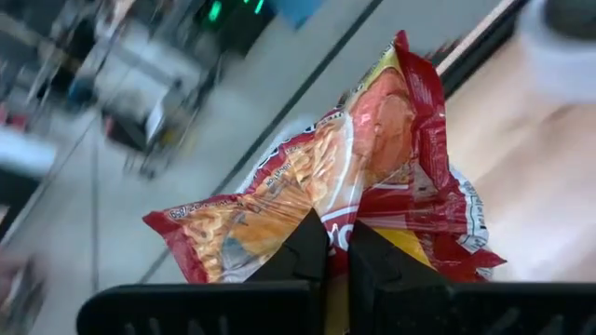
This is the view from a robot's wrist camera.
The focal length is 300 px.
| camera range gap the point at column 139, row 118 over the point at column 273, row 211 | 2.72 m |
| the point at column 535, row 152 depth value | 0.31 m |
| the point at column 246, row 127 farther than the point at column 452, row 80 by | 1.73 m |
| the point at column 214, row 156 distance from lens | 2.21 m |
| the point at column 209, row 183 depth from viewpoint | 2.12 m |
